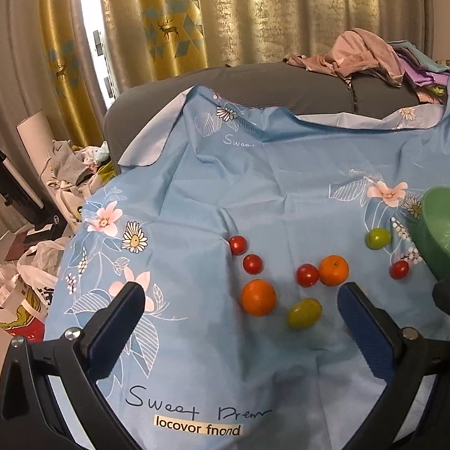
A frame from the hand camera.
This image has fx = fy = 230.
what is distance between the blue sheet at (206, 381) and the orange at (259, 296)
A rough figure will do. Tell me briefly. -> Estimated: 121 millimetres.
Am I right that the orange at (259, 296) is wider than 20 millimetres? Yes or no? -> Yes.
Work out how far the orange at (259, 296) is from the camera's viewpoint. A rough figure will do. Tell me briefly. -> About 258 millimetres.
Distance of the blue sheet from the lens? A rough figure will do. Tell me briefly. -> Roughly 211 millimetres.
